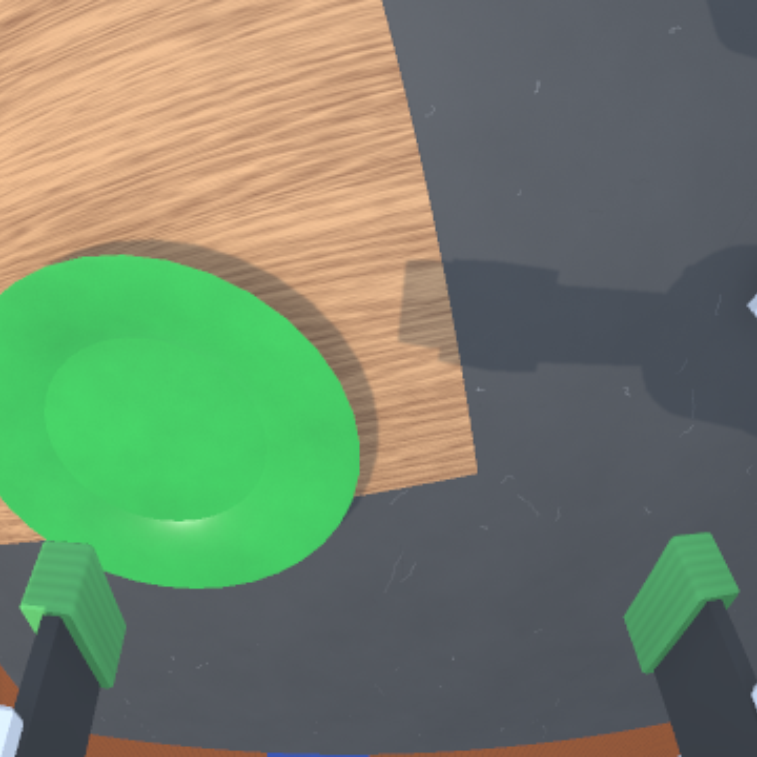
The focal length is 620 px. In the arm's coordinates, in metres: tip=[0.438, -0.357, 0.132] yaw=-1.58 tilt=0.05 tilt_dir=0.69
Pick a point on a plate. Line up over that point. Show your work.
Plate: pixel (158, 421)
Going straight down, the gripper lands at: (369, 288)
Gap right in the image ≈ -0.081 m
Gap up in the image ≈ -0.058 m
Image right, in the arm's axes = (cos(yaw), sin(yaw)) = (cos(-1.58), sin(-1.58)) = (-0.009, -1.000)
Image up, in the arm's axes = (-sin(yaw), cos(yaw)) = (1.000, -0.009)
Move = gap right × image right + gap up × image up = -0.081 × (-0.009, -1.000) + (-0.058) × (1.000, -0.009) = (-0.057, 0.082) m
New position = tip + move = (0.438, -0.357) + (-0.057, 0.082) = (0.381, -0.275) m
Distance to move = √((-0.057)² + 0.082²) = 0.100 m
Lined up already (within 0.02 m)? 0.100 ≥ 0.02, so no
